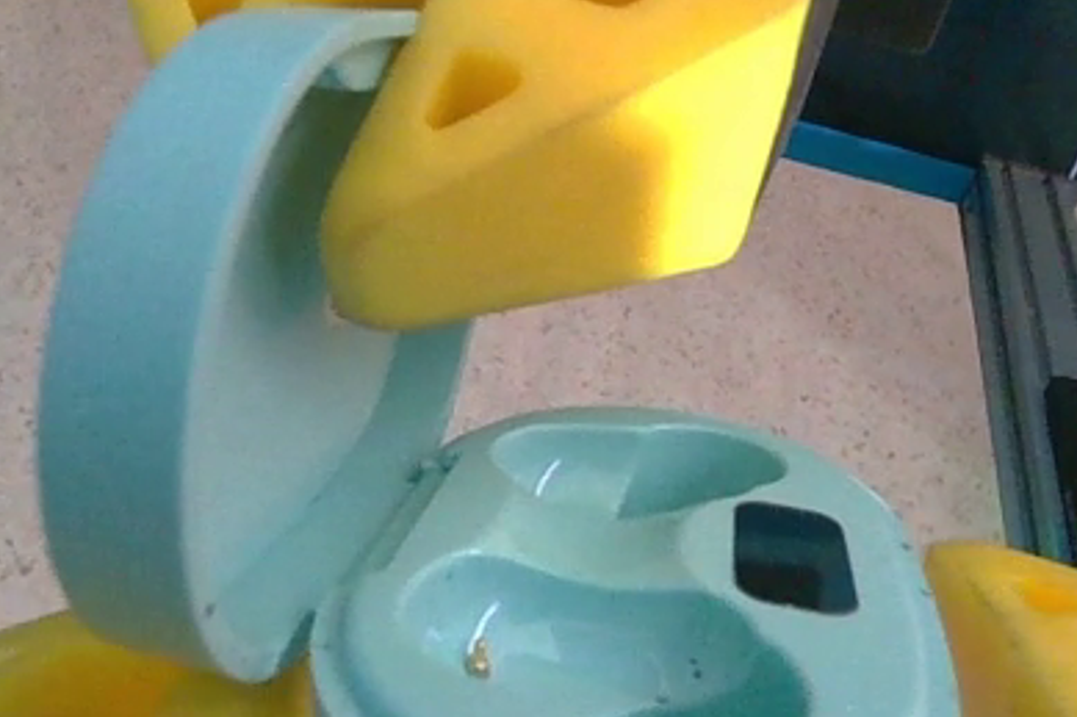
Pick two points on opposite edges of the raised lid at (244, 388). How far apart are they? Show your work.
True size: about 3.6 cm
Endpoints: (185, 657), (329, 8)
Apparent size = sqrt((329 - 185)^2 + (657 - 8)^2) = 665 px
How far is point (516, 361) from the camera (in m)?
0.50
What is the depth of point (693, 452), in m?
0.10
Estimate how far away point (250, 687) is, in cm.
6.5
